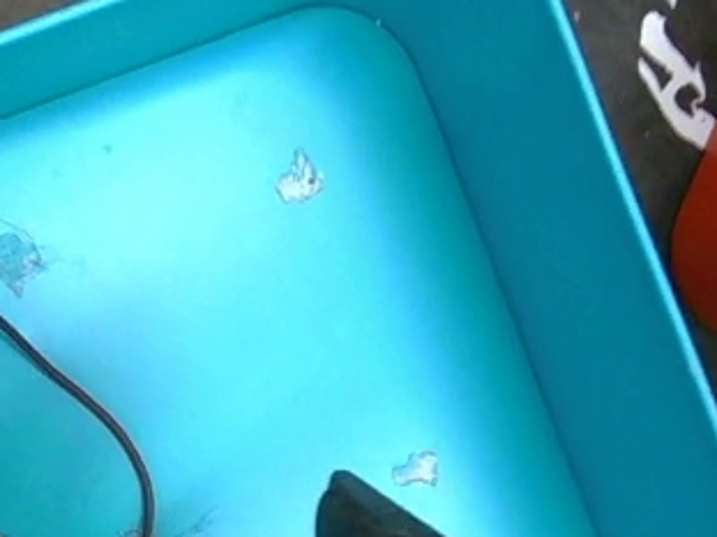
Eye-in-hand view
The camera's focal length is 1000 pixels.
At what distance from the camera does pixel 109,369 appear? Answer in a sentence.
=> Its depth is about 200 millimetres.
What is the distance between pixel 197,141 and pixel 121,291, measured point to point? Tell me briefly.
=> Somewhere around 36 millimetres.
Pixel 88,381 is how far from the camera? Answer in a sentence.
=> It's about 199 millimetres away.
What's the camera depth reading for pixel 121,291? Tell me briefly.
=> Somewhere near 203 millimetres.
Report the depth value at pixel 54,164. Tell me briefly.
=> 200 millimetres, roughly.
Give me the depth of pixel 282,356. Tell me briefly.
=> Maybe 213 millimetres.
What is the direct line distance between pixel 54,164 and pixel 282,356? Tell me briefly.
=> 62 millimetres
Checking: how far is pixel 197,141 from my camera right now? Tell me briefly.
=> About 211 millimetres from the camera.
